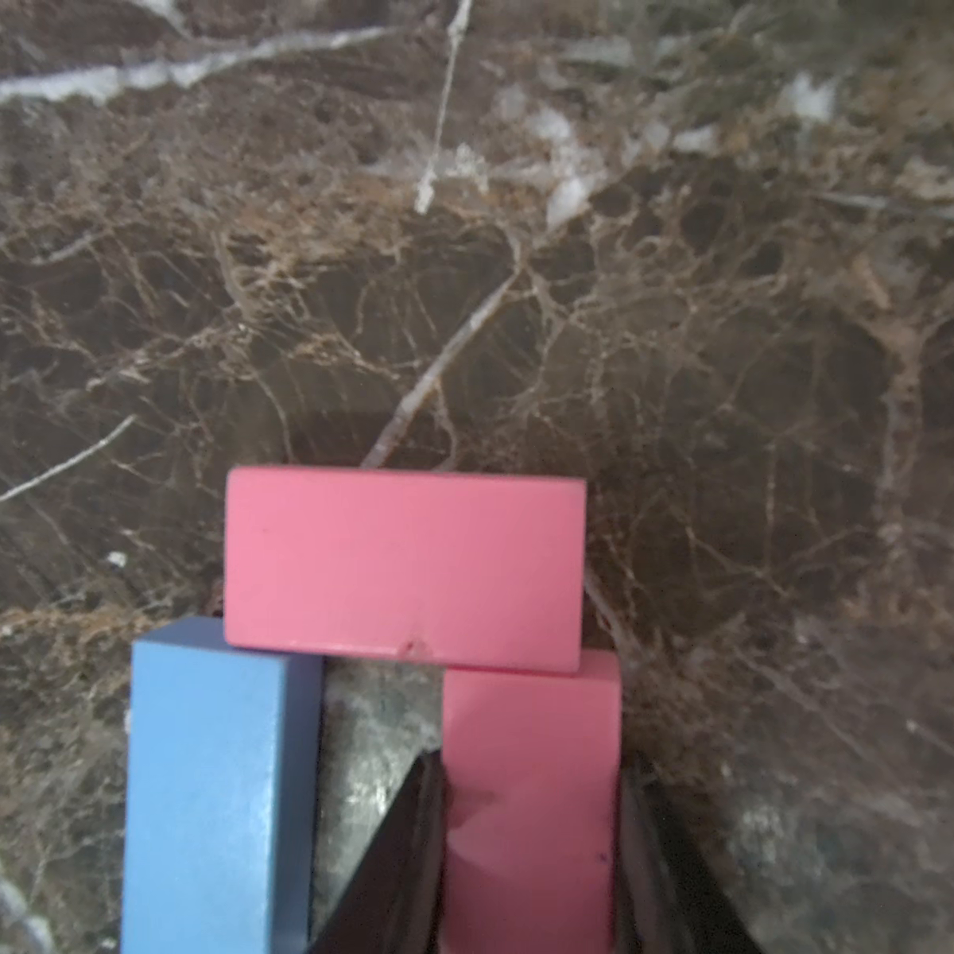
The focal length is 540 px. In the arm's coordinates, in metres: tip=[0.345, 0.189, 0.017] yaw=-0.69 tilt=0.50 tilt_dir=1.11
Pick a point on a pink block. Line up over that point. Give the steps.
Pink block: at (529, 859)
Where the gripper would land: (529, 783)
Gap right in the image ≈ 0.002 m
Gap up in the image ≈ -0.007 m
Image right, in the arm's axes = (cos(yaw), sin(yaw)) = (cos(-0.69), sin(-0.69)) = (0.771, -0.637)
Image up, in the arm's axes = (-sin(yaw), cos(yaw)) = (0.637, 0.771)
Move = gap right × image right + gap up × image up = 0.002 × (0.771, -0.637) + (-0.007) × (0.637, 0.771) = (-0.003, -0.007) m
Goal = tip + move = (0.345, 0.189) + (-0.003, -0.007) = (0.342, 0.182) m
Distance to move = √((-0.003)² + (-0.007)²) = 0.008 m
Already lined up (within 0.02 m)? 0.008 < 0.02, so yes
